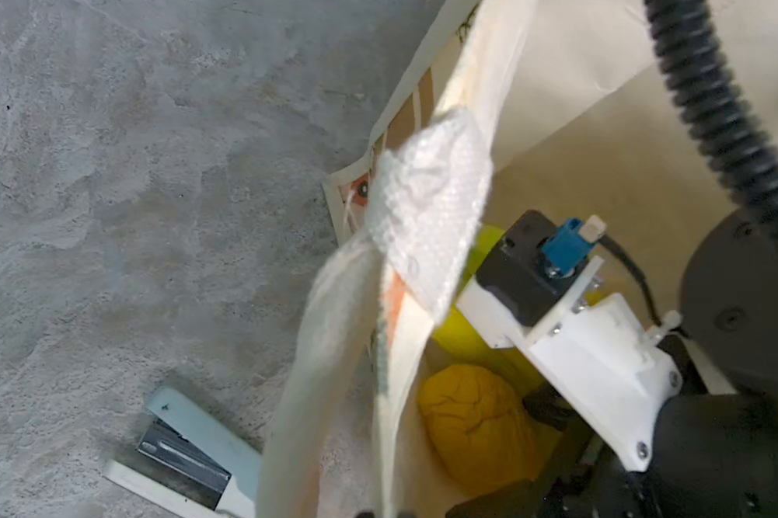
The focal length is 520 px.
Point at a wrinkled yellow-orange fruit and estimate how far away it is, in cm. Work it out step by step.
Position in the image: (479, 428)
Edge pixels: (430, 442), (523, 411)
Apparent size = √((523 - 430)² + (442 - 411)²) = 98 px
True size ≈ 5.7 cm
Distance = focal length × true size / apparent size = 520 × 5.7 / 98 = 30.2 cm
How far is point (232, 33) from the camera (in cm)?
43.4
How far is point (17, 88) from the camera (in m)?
0.369
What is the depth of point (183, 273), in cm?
34.6
